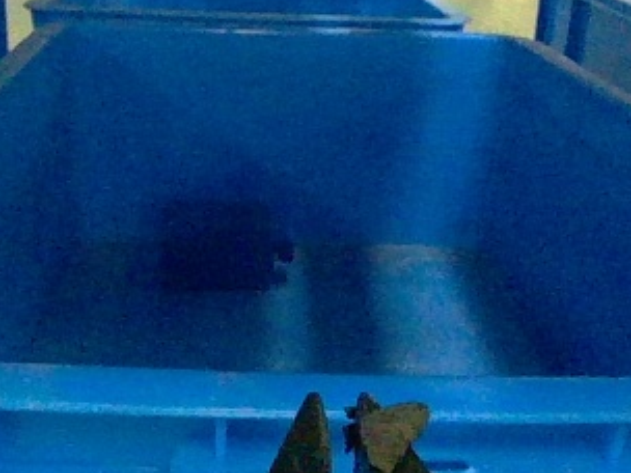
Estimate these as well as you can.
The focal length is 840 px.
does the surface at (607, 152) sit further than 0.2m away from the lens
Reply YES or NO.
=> YES
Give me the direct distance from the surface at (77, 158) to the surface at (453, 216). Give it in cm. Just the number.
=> 27.1
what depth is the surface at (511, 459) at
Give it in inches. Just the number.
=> 7.1
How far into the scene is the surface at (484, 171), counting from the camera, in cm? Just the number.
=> 60.5
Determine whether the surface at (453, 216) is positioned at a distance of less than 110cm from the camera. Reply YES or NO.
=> YES
